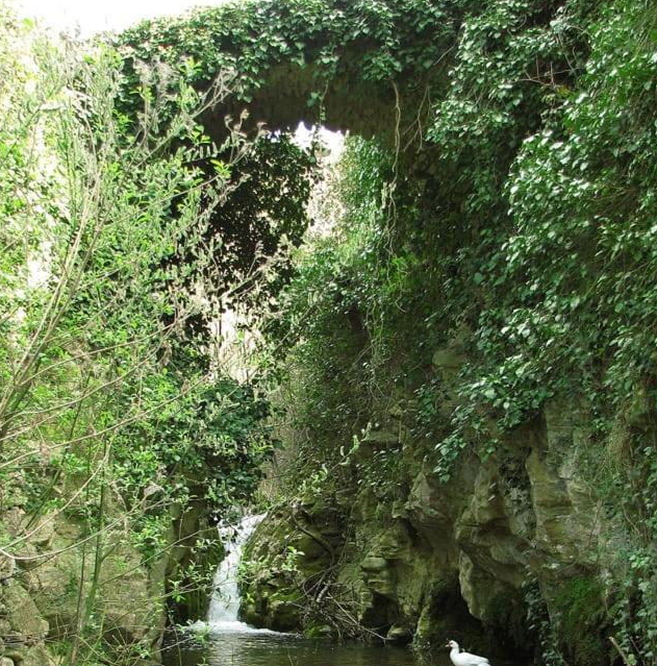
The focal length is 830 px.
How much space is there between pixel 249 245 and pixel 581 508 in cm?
633

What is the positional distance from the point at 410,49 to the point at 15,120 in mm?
6870

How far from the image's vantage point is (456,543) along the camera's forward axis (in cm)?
1102

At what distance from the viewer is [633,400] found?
6.37 m

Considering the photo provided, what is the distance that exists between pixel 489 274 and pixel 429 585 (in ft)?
18.5

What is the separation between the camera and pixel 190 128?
14.6ft

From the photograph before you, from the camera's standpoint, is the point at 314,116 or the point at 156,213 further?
the point at 314,116

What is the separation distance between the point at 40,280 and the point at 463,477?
6.97 metres

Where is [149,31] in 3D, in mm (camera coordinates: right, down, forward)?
(-2079, -3495, 9632)

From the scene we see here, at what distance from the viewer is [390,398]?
11647 millimetres

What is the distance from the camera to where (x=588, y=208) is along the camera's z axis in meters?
6.45

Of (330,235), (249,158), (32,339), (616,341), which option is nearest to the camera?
(32,339)

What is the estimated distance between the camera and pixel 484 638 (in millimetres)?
11395

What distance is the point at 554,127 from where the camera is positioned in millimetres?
7603

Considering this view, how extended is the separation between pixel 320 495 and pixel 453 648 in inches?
198

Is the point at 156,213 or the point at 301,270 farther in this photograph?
the point at 301,270

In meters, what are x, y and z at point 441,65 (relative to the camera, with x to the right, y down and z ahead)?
(1.35, -3.19, 9.84)

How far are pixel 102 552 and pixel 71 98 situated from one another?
252 cm

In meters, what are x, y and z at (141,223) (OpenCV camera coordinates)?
(-1.05, -0.61, 4.64)

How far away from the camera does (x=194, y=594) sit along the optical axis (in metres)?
11.9

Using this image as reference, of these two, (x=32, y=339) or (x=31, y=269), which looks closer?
(x=32, y=339)

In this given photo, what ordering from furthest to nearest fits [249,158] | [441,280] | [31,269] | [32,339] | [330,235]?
1. [330,235]
2. [249,158]
3. [441,280]
4. [31,269]
5. [32,339]

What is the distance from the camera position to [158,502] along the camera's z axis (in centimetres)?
464
